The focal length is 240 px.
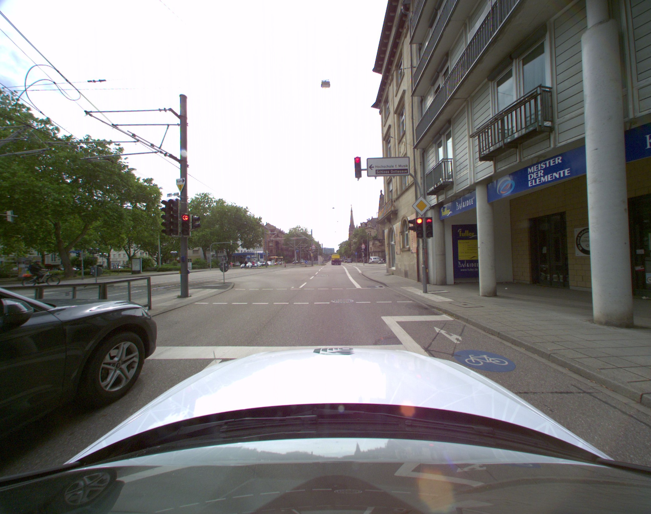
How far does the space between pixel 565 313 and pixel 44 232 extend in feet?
177

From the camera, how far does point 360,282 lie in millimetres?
15227

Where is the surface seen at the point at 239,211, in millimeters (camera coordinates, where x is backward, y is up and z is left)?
(-70495, 12606, 26037)

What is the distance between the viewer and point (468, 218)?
1220 cm

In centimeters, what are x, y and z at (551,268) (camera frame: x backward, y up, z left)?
(-1044, -56, -950)

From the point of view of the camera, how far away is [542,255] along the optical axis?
39.4ft

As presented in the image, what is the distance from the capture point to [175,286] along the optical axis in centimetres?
1427

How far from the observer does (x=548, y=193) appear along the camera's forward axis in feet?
32.7

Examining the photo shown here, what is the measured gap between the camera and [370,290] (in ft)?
36.8

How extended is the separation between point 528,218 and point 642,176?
419cm

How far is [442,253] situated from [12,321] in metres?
12.9

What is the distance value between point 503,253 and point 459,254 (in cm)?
214

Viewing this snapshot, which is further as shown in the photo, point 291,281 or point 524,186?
point 291,281

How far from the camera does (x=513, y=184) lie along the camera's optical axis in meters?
7.17

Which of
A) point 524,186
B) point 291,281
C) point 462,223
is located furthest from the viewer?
point 291,281

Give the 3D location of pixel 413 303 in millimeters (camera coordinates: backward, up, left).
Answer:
(-7692, -1496, -2639)

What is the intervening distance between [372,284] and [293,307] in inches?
276

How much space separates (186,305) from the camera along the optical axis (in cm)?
776

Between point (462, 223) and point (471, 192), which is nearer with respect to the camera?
point (471, 192)

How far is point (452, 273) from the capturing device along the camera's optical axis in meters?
12.2

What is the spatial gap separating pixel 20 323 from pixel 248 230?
7677 centimetres

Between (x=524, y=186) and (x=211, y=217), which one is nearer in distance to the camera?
(x=524, y=186)

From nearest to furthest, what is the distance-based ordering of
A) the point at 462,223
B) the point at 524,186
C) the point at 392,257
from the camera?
the point at 524,186 < the point at 462,223 < the point at 392,257
